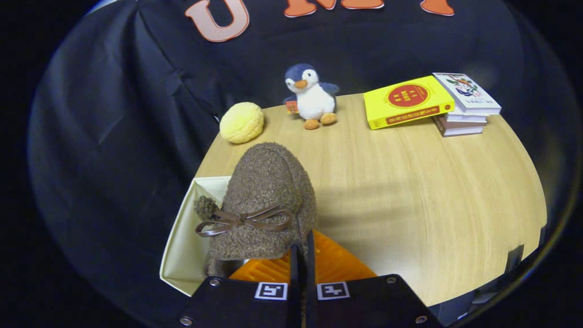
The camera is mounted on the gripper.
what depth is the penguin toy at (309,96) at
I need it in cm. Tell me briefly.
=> The camera is 55 centimetres from the penguin toy at (309,96).
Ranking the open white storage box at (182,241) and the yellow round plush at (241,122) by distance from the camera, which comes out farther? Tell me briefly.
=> Probably the yellow round plush.
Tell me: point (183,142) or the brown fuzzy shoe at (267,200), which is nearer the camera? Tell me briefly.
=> The brown fuzzy shoe at (267,200) is nearer.
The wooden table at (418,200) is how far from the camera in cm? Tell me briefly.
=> It's about 34 centimetres away.
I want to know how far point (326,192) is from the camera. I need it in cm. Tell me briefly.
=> 44 centimetres.
